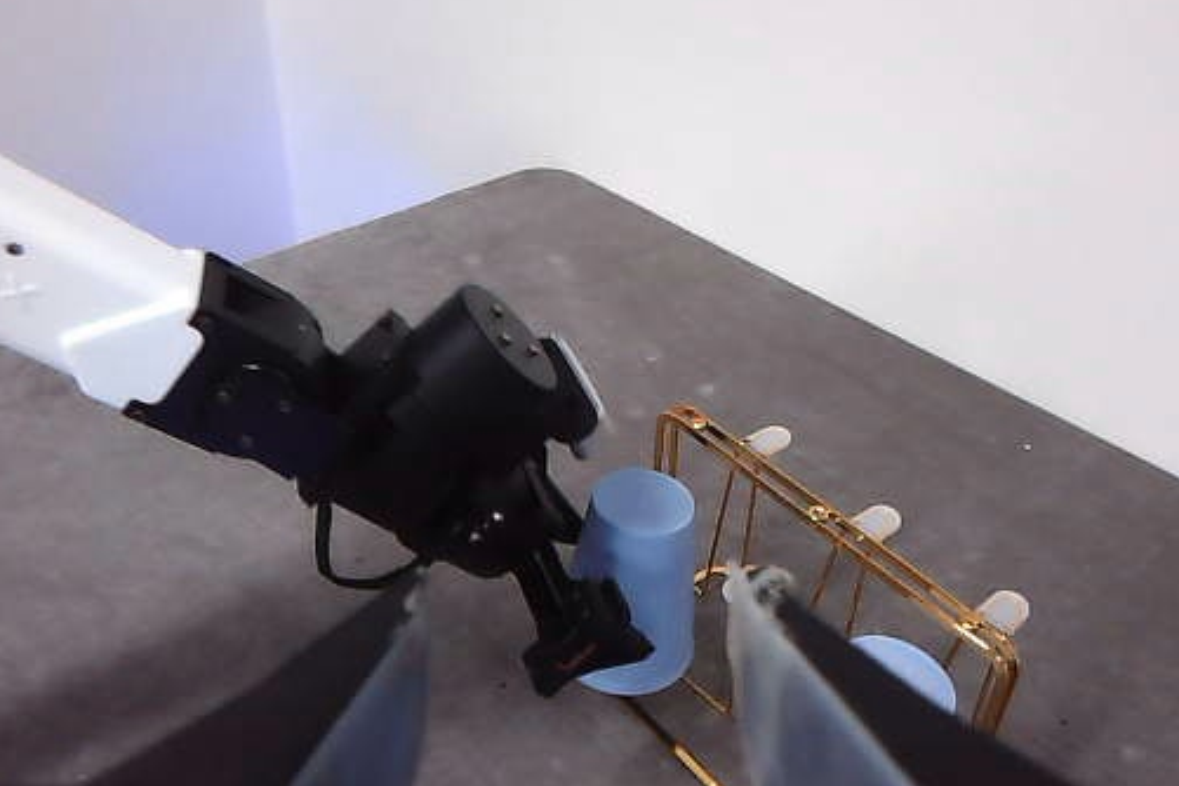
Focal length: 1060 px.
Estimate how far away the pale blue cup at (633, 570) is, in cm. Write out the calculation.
True size ~ 12.4 cm
Opposite edges: (633, 469), (633, 693)
Apparent size = 693 - 469 = 224 px
Distance from the camera = focal length * true size / apparent size = 1060 * 12.4 / 224 = 58.7 cm
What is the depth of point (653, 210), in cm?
113.3
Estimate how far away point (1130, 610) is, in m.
0.715
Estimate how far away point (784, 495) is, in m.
0.539
